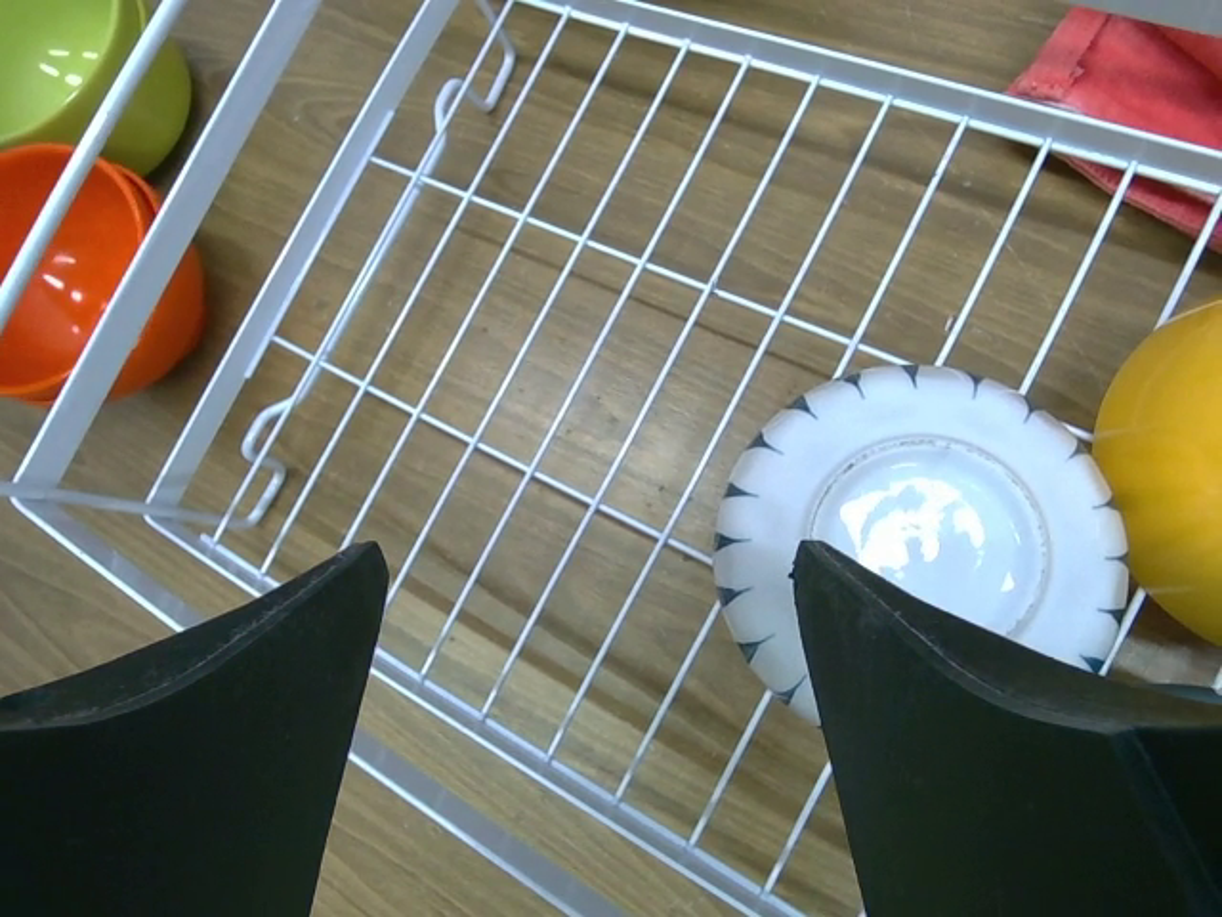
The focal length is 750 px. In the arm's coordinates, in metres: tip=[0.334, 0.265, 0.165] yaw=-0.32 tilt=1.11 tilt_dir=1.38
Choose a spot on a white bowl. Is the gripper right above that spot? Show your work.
White bowl: pixel (923, 469)
Spot straight below the gripper: (701, 595)
Offset right in the image ≈ 0.070 m
Offset up in the image ≈ 0.023 m
Image right, in the arm's axes = (cos(yaw), sin(yaw)) = (cos(-0.32), sin(-0.32)) = (0.949, -0.315)
Image up, in the arm's axes = (-sin(yaw), cos(yaw)) = (0.315, 0.949)
Move = offset right × image right + offset up × image up = 0.070 × (0.949, -0.315) + 0.023 × (0.315, 0.949) = (0.074, 0.000) m
New position = tip + move = (0.334, 0.265) + (0.074, 0.000) = (0.408, 0.265) m
Distance to move = √(0.074² + 0.000²) = 0.074 m
Lined up (within 0.02 m)? 0.074 ≥ 0.02, so no
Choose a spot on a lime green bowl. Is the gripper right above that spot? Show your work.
Lime green bowl: pixel (65, 48)
Spot straight below the gripper: (701, 595)
Offset right in the image ≈ -0.309 m
Offset up in the image ≈ 0.280 m
Image right, in the arm's axes = (cos(yaw), sin(yaw)) = (cos(-0.32), sin(-0.32)) = (0.949, -0.315)
Image up, in the arm's axes = (-sin(yaw), cos(yaw)) = (0.315, 0.949)
Move = offset right × image right + offset up × image up = -0.309 × (0.949, -0.315) + 0.280 × (0.315, 0.949) = (-0.205, 0.363) m
New position = tip + move = (0.334, 0.265) + (-0.205, 0.363) = (0.129, 0.628) m
Distance to move = √((-0.205)² + 0.363²) = 0.417 m
Lined up (within 0.02 m)? 0.417 ≥ 0.02, so no
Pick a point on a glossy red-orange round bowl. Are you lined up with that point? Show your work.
Glossy red-orange round bowl: pixel (83, 266)
Spot straight below the gripper: (701, 595)
Offset right in the image ≈ -0.291 m
Offset up in the image ≈ 0.162 m
Image right, in the arm's axes = (cos(yaw), sin(yaw)) = (cos(-0.32), sin(-0.32)) = (0.949, -0.315)
Image up, in the arm's axes = (-sin(yaw), cos(yaw)) = (0.315, 0.949)
Move = offset right × image right + offset up × image up = -0.291 × (0.949, -0.315) + 0.162 × (0.315, 0.949) = (-0.225, 0.245) m
New position = tip + move = (0.334, 0.265) + (-0.225, 0.245) = (0.109, 0.510) m
Distance to move = √((-0.225)² + 0.245²) = 0.333 m
Lined up (within 0.02 m)? 0.333 ≥ 0.02, so no
